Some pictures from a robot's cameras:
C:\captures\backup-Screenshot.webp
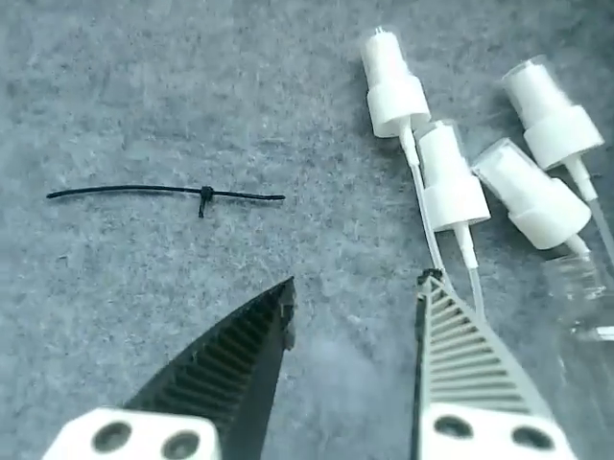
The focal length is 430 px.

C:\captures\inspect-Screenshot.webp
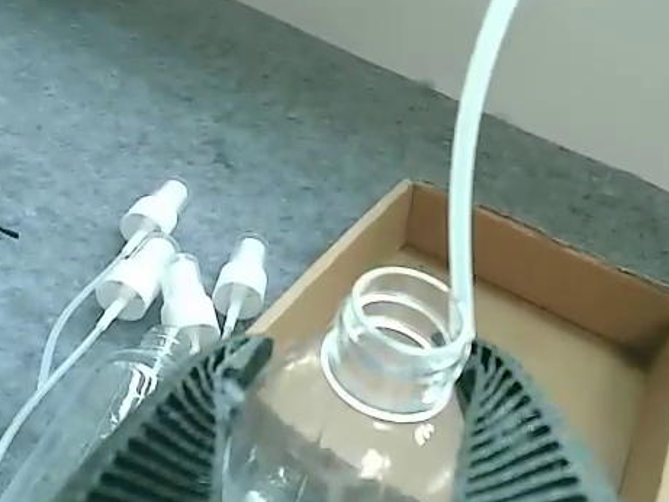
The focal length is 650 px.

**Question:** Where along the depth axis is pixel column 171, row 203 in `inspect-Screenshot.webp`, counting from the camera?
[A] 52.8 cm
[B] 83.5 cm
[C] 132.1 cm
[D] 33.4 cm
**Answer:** D

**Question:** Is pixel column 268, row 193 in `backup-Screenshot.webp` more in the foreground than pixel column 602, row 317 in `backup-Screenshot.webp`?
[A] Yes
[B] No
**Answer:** B

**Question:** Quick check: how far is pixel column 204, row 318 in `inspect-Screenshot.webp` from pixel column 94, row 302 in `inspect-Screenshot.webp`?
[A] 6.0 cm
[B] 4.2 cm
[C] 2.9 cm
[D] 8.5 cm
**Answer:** A

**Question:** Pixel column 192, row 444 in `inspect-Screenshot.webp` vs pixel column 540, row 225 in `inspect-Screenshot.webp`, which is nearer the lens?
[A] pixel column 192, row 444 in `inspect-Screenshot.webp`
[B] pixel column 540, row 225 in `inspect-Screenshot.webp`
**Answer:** A

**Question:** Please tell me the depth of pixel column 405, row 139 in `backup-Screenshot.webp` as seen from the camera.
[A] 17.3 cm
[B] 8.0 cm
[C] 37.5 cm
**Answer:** A

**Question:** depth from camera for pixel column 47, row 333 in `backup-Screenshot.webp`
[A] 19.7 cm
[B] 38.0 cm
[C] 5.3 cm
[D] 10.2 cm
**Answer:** A

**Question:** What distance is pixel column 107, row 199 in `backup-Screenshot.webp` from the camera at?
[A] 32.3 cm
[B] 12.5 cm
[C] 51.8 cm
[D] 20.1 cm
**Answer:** D

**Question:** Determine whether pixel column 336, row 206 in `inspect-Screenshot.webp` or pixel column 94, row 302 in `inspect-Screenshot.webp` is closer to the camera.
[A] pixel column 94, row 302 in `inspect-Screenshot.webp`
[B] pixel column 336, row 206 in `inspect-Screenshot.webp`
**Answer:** A

